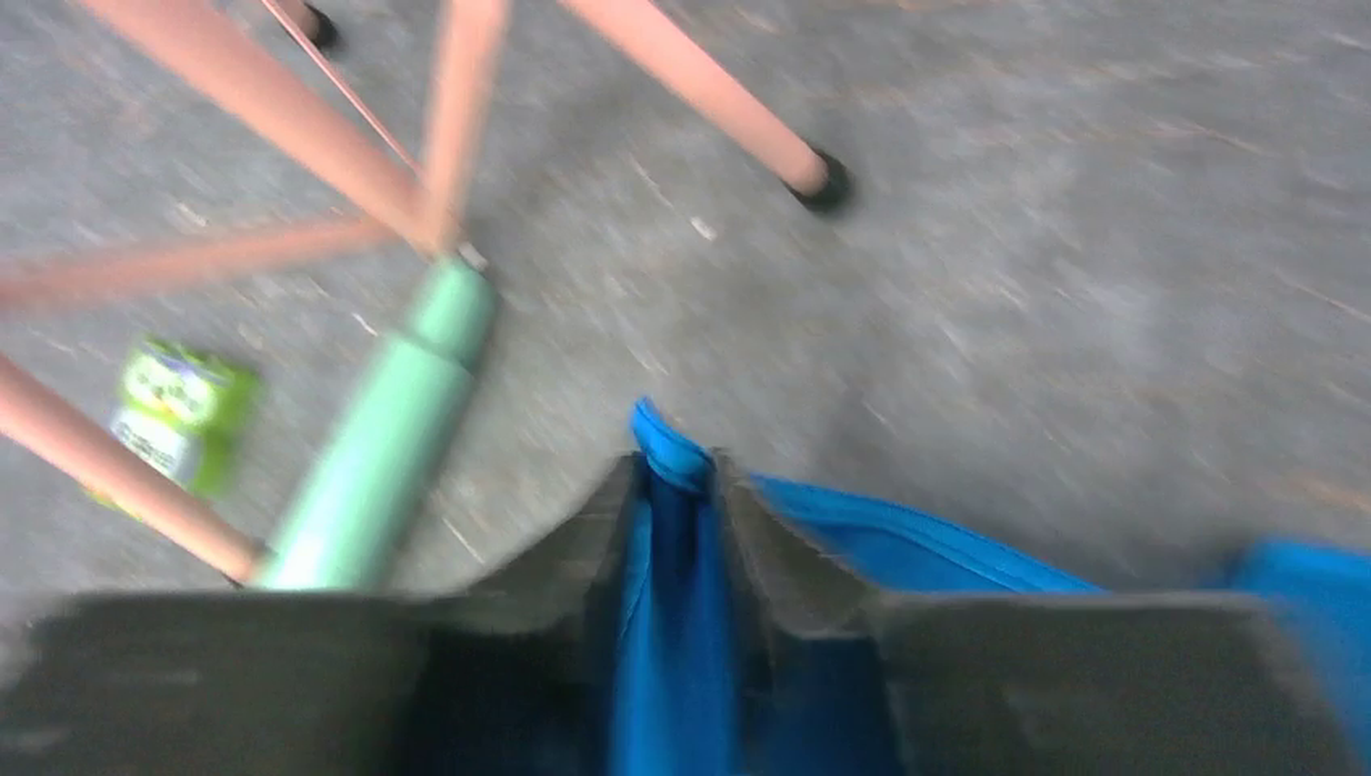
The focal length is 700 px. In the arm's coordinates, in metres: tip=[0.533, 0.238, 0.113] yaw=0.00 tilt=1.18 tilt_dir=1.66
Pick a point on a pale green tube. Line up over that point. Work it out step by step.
Pale green tube: pixel (354, 505)
Going straight down, the gripper lands at: (674, 469)
Offset right in the image ≈ -0.130 m
Offset up in the image ≈ 0.004 m
Image right, in the arm's axes = (cos(yaw), sin(yaw)) = (cos(0.00), sin(0.00)) = (1.000, 0.000)
Image up, in the arm's axes = (-sin(yaw), cos(yaw)) = (0.000, 1.000)
Move = offset right × image right + offset up × image up = -0.130 × (1.000, 0.000) + 0.004 × (0.000, 1.000) = (-0.130, 0.004) m
Goal = tip + move = (0.533, 0.238) + (-0.130, 0.004) = (0.403, 0.242) m
Length of the move = √((-0.130)² + 0.004²) = 0.130 m
Already lined up (within 0.02 m)? 0.130 ≥ 0.02, so no
